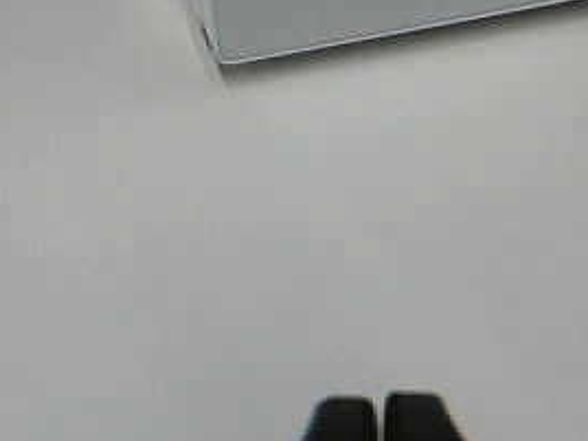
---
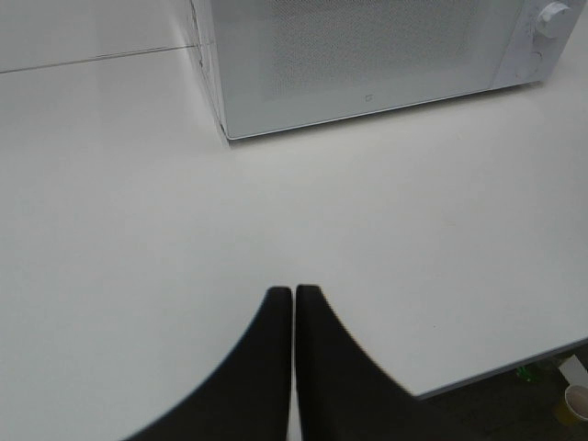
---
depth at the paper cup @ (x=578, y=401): 1.262 m
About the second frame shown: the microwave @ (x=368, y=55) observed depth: 0.483 m
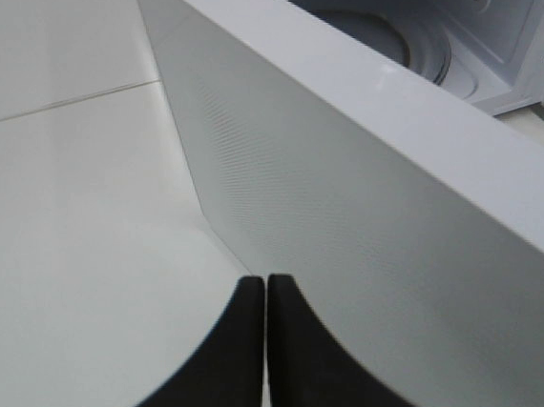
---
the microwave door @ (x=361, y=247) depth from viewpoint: 0.204 m
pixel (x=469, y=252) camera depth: 0.149 m
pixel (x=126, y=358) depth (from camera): 0.370 m
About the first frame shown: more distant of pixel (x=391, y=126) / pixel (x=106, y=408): pixel (x=391, y=126)
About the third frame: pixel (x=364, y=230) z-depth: 0.193 m
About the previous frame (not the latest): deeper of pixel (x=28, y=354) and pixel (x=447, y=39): pixel (x=447, y=39)
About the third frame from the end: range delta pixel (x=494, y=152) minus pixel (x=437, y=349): 0.067 m
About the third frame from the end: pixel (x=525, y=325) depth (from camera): 0.431 m
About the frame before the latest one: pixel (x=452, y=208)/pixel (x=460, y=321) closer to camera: pixel (x=460, y=321)
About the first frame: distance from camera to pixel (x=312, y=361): 0.427 m
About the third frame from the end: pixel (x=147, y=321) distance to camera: 0.445 m
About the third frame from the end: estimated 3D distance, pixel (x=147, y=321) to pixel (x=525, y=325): 0.152 m
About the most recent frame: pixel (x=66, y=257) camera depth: 0.428 m
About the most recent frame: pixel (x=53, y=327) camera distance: 0.390 m
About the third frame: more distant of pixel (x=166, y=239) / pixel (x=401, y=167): pixel (x=166, y=239)
